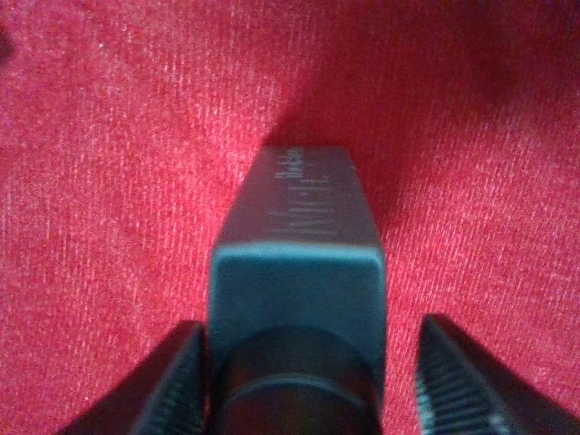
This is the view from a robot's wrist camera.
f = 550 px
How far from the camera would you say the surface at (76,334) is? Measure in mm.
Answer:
About 226 millimeters.
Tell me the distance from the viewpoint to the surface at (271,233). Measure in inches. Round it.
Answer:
About 4 inches.
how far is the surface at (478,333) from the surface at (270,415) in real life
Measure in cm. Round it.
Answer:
About 16 centimeters.
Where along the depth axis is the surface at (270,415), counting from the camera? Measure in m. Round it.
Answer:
About 0.08 meters.
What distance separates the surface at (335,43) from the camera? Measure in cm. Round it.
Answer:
About 19 centimeters.
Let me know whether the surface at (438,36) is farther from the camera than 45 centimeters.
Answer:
Nope.
